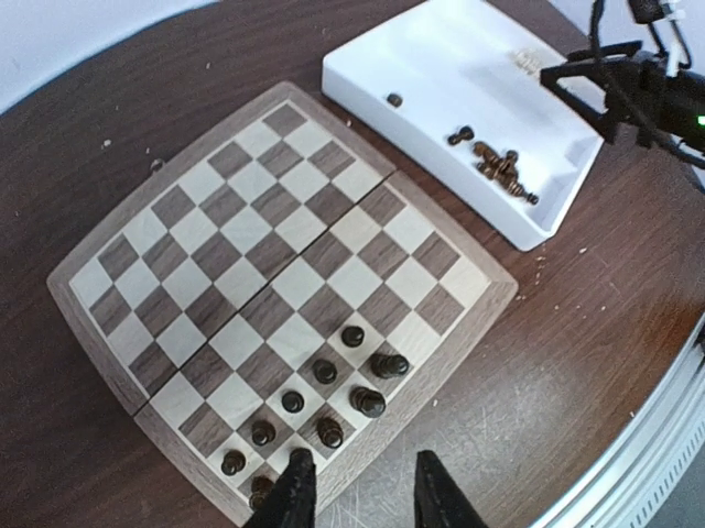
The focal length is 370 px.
Which has the larger depth value, pixel (420, 347) or pixel (241, 86)? pixel (241, 86)
Need depth of pixel (78, 81) from the camera. roughly 0.322 m
What's the distance from my viewpoint to pixel (484, 296)? roughly 0.285 m
What distance is pixel (186, 238) from the camera at? roughly 0.264 m
At what distance from the camera does pixel (76, 349) appear? roughly 0.248 m
